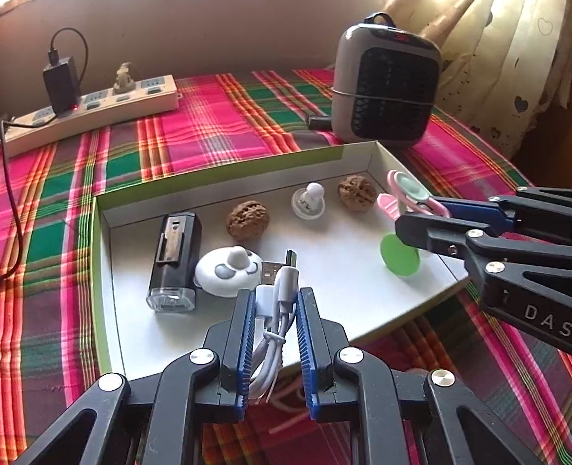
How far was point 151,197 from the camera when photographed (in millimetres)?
201

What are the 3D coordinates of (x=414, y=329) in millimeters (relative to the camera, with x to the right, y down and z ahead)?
(85, 65, 179)

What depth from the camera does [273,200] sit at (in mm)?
241

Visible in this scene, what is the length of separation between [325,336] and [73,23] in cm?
57.6

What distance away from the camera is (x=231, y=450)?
123 mm

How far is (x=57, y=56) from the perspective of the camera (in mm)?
247

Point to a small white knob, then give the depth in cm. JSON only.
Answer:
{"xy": [309, 202], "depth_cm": 21.8}

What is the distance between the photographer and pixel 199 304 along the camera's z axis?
175 mm

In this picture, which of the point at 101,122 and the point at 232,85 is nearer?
the point at 101,122

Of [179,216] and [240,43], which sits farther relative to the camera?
[240,43]

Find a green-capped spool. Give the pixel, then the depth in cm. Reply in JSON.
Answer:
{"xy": [399, 255], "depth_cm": 19.5}

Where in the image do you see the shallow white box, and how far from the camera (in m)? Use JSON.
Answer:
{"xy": [225, 177], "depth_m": 0.218}

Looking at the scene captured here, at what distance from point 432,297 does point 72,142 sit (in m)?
0.394

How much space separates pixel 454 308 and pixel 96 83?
60.3 centimetres

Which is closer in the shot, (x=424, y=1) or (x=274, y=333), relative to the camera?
(x=274, y=333)

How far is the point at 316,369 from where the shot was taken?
0.074m

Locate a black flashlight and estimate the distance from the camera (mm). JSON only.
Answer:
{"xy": [175, 260], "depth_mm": 167}

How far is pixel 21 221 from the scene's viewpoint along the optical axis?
0.647 feet

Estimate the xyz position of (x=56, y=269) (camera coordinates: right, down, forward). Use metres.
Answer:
(-0.170, 0.030, 0.175)

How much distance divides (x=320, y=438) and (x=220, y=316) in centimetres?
9.2

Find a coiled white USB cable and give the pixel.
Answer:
(276,294)

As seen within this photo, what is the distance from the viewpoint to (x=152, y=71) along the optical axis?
0.441 meters
